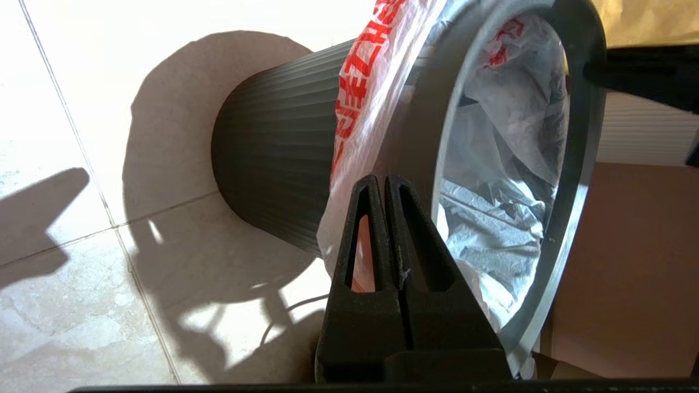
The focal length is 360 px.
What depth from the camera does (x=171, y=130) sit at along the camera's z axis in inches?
13.72

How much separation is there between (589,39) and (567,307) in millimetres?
1101

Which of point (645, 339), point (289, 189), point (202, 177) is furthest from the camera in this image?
point (645, 339)

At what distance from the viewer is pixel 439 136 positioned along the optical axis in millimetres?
137

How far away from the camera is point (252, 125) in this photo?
1.021 feet

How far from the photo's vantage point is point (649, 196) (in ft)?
2.94

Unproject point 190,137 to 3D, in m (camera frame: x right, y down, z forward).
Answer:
(-0.160, -0.065, 0.362)

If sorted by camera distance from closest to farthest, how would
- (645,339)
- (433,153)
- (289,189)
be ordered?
(433,153)
(289,189)
(645,339)

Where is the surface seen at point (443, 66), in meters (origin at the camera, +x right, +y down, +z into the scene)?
(0.041, -0.058, 0.153)

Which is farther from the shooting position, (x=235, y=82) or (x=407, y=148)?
(x=235, y=82)

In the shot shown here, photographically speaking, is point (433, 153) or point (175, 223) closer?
point (433, 153)

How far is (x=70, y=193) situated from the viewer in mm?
302

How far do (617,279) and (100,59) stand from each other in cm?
123.4

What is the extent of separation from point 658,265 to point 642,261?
0.110ft

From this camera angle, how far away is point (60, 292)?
0.30 metres

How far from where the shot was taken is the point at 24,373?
297 millimetres

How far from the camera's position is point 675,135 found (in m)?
0.66

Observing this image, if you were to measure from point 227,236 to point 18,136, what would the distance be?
0.20 meters

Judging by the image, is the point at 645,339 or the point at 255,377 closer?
the point at 255,377

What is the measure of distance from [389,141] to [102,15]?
0.30 metres

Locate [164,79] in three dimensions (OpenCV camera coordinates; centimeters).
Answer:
(-17.5, -11.6, 33.8)

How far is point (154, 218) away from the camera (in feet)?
1.14

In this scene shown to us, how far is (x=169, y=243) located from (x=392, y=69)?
308 mm
